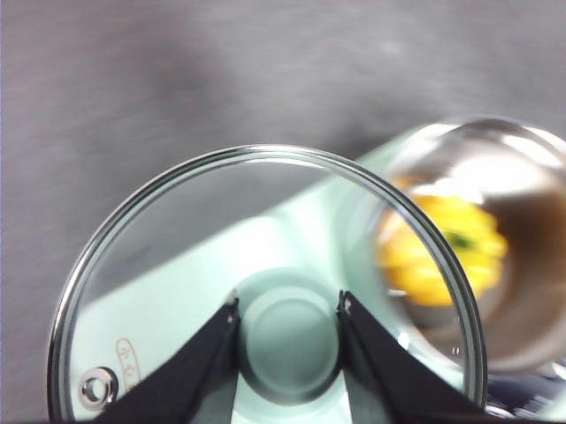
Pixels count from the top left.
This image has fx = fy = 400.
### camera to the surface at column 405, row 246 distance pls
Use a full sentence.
The distance between the camera and the surface at column 405, row 246 comes out to 262 mm.

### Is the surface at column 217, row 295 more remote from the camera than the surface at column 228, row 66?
no

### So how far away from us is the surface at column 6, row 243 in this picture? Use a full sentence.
The depth of the surface at column 6, row 243 is 340 mm.

